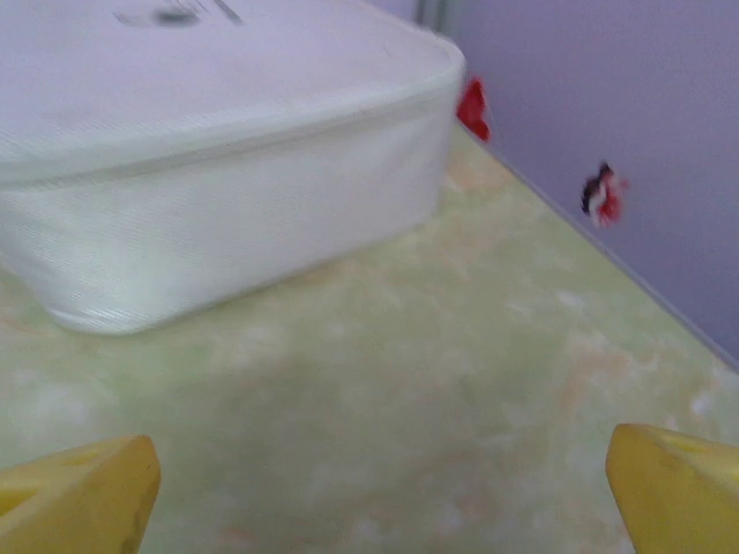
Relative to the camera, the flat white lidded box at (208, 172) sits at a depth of 170 mm.
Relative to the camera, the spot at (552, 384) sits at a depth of 196 mm.
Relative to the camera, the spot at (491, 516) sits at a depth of 157 mm.
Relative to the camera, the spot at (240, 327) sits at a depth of 208 mm.
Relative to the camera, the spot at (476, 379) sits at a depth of 196 mm.
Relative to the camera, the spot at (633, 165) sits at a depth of 304 mm.
